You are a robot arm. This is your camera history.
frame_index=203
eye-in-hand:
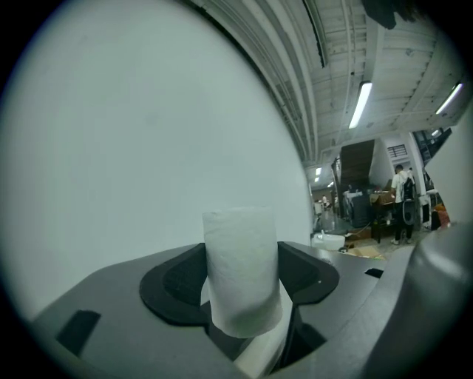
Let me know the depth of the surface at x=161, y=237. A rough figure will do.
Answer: 4 inches
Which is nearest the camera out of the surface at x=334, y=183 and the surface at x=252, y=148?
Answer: The surface at x=252, y=148
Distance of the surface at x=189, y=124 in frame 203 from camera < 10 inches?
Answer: Yes
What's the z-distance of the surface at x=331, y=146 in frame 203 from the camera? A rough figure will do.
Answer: 112 inches
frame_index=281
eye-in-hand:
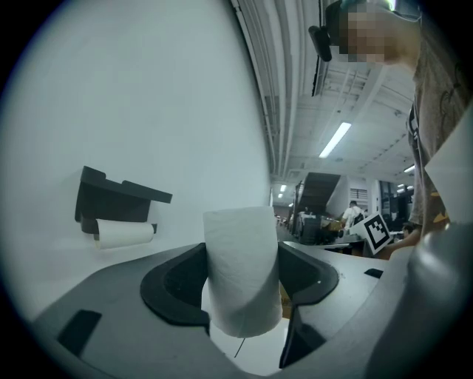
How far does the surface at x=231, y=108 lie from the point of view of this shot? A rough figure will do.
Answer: 25 inches
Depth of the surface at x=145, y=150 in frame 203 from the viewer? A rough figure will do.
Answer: 4 inches
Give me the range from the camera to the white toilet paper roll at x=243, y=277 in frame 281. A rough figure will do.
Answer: 3 inches
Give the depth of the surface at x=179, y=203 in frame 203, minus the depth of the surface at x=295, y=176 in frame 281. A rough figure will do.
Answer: -167 inches
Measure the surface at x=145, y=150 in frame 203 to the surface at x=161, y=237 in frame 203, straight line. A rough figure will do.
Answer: 4 inches
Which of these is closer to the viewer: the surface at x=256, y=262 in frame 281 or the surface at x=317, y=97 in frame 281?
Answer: The surface at x=256, y=262 in frame 281
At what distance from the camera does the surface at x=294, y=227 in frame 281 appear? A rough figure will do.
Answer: 182 inches
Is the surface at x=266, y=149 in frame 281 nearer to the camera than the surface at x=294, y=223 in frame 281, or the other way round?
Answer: The surface at x=266, y=149 in frame 281
